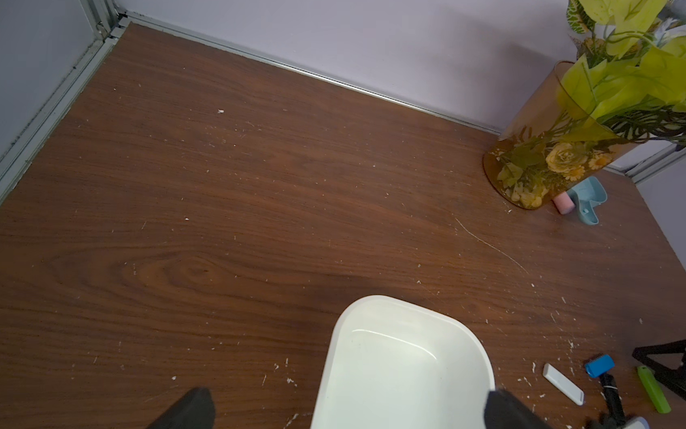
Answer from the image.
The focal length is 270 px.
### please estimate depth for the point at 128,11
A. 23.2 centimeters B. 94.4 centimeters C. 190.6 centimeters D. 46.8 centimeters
D

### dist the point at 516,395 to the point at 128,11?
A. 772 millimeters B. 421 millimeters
A

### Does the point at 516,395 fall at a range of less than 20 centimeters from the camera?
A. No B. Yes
A

